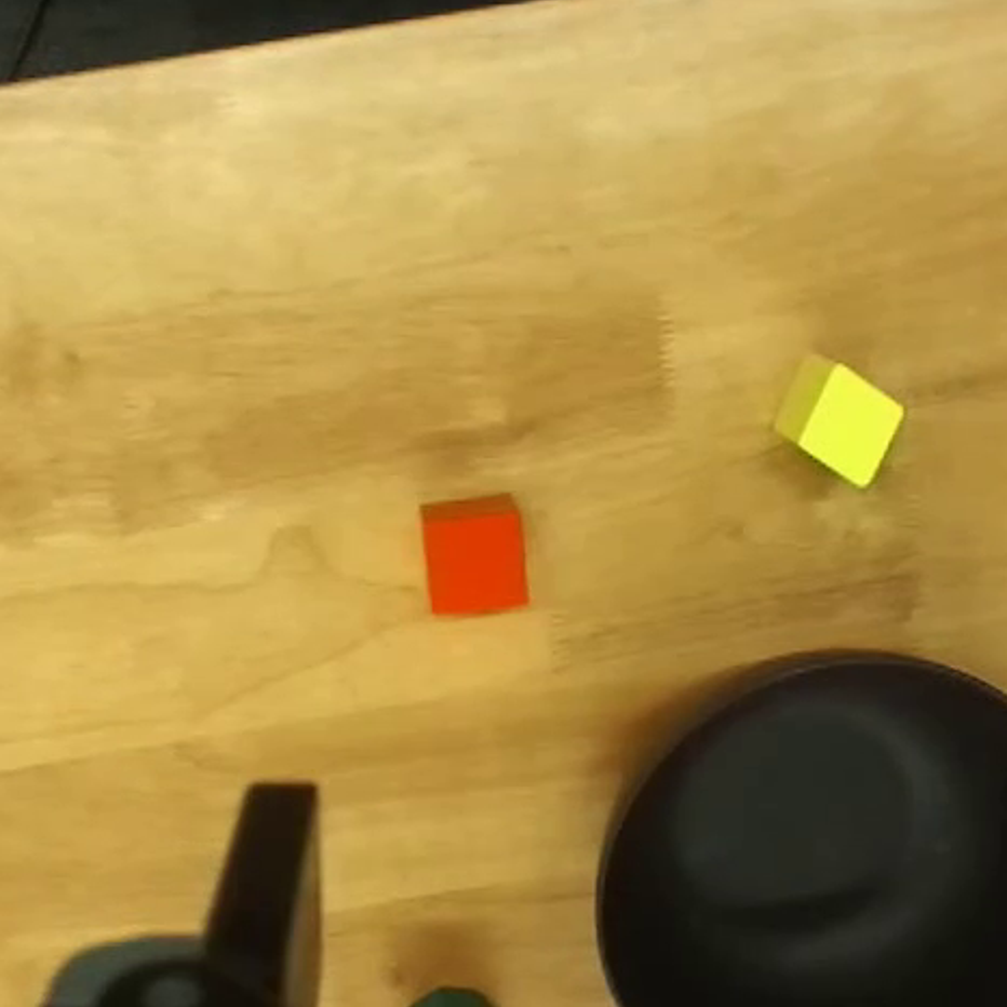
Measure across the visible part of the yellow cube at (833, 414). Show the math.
Real size ≈ 3.8 cm
Endpoints: (792, 387), (887, 450)
Size in pixels = sqrt((887 - 792)^2 + (450 - 387)^2) = 114 px
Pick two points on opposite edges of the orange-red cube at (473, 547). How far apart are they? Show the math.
Real size ≈ 3.8 cm
Endpoints: (470, 500), (479, 612)
Size in pixels = sqrt((479 - 470)^2 + (612 - 500)^2) = 112 px
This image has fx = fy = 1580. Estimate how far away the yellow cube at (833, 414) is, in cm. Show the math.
Depth = focal length * real size / size in pixels = 1580 * 3.8 / 114 = 52.7 cm
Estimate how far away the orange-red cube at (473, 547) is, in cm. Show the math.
Depth = focal length * real size / size in pixels = 1580 * 3.8 / 112 = 53.6 cm
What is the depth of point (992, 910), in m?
0.585
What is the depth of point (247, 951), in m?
0.126
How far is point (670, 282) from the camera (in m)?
0.529
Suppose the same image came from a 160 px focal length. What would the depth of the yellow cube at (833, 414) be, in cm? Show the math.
Depth = focal length * real size / size in pixels = 160 * 3.8 / 114 = 5.3 cm
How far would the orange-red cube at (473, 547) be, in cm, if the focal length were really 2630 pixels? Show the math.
Depth = focal length * real size / size in pixels = 2630 * 3.8 / 112 = 89.2 cm
